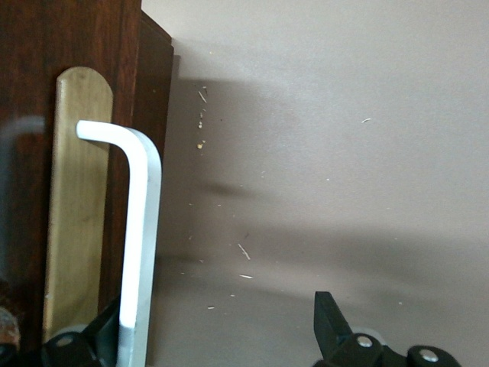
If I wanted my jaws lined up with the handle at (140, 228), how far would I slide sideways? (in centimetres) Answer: Left: 3.0 cm
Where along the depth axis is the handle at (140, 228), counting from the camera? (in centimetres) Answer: 11.3 cm
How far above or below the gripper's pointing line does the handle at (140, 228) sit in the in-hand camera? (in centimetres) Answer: Up: 5.0 cm
